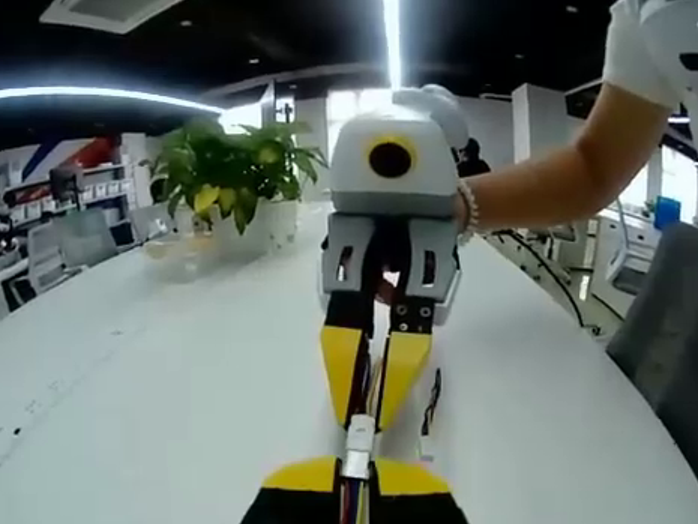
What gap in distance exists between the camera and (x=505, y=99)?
4.635 metres

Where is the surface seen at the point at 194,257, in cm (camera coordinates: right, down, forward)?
(-30.4, -1.7, 57.4)

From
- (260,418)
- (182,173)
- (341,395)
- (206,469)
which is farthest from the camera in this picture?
(182,173)

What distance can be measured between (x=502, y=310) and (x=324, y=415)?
0.874 feet

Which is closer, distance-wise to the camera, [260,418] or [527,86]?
[260,418]

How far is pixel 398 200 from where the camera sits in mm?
182

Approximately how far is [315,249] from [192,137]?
359mm

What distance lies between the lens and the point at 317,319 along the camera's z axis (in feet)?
1.185

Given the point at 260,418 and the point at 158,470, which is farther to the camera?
the point at 260,418

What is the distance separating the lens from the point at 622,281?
117.9 centimetres

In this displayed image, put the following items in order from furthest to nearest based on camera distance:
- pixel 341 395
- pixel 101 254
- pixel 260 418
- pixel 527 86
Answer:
pixel 527 86 → pixel 101 254 → pixel 260 418 → pixel 341 395

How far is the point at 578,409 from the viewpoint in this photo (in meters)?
0.180

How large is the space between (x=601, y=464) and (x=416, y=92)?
0.273 m

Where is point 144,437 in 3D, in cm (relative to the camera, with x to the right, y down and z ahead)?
(-15.8, 12.4, 17.5)

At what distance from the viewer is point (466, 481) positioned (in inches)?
5.55

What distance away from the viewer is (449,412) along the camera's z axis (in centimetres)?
20.1

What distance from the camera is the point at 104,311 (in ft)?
1.402

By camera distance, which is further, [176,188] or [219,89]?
[219,89]

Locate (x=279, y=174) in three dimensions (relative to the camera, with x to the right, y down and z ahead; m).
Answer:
(-0.139, -0.179, 0.619)

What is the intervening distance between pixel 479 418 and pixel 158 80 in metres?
5.369

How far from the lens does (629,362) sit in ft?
0.706

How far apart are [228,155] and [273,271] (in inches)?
9.67

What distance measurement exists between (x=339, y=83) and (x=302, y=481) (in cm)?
584.9
